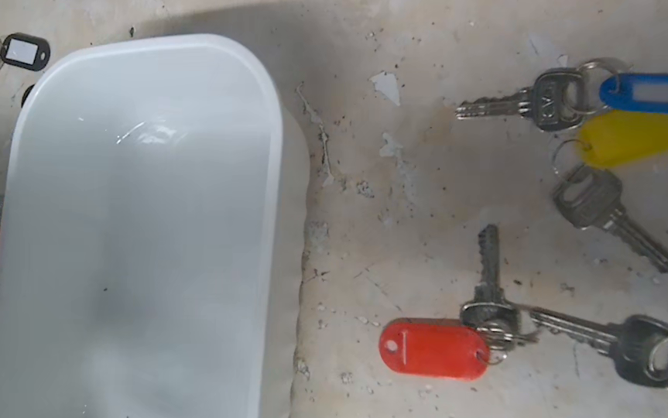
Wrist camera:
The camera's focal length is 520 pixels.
The distance from the camera to the spot at 47,282 comes out to 27.0 cm.
From the viewpoint of this photo, the spot at 62,330 is 28.3 cm away.
The distance from the spot at 47,282 to the spot at 62,330 is 3.1 cm.
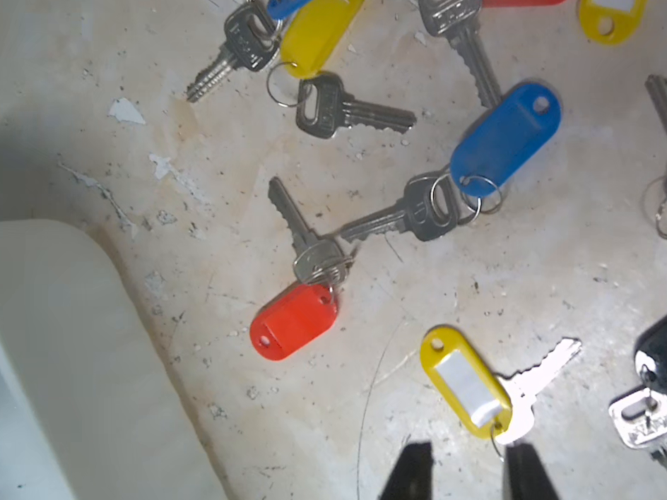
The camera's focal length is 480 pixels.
The distance from the camera to the spot at 502,356 comes out to 19.0 cm.
From the viewpoint of this photo, the spot at 207,205 is 24.1 cm away.
The distance from the spot at 201,103 to the spot at 37,102 is 9.7 cm.
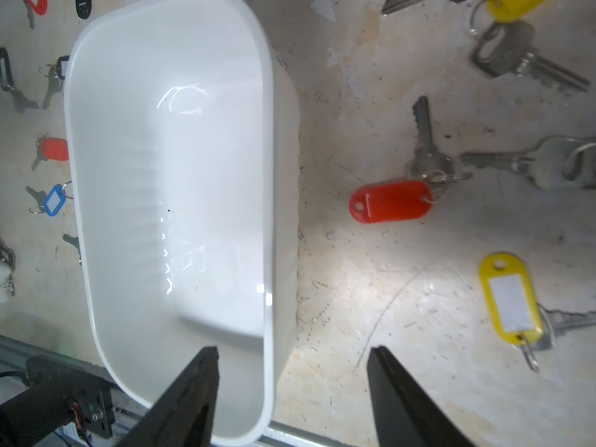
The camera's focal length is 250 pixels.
The distance from the camera to the spot at 172,78 comes out to 18.8 cm.
From the viewpoint of this photo, the spot at 436,390 is 17.0 cm away.
The distance from the spot at 399,304 to the spot at 562,244 is 8.6 cm.
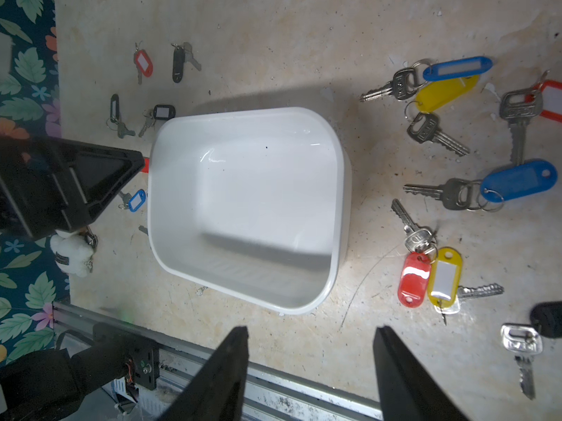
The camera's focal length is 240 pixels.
The distance from the camera to the spot at 505,392 comes out to 17.6 cm.
From the viewpoint of this photo, the spot at 438,235 is 19.5 cm away.
The distance from the spot at 261,230 to the spot at 162,288 is 22.4 cm.
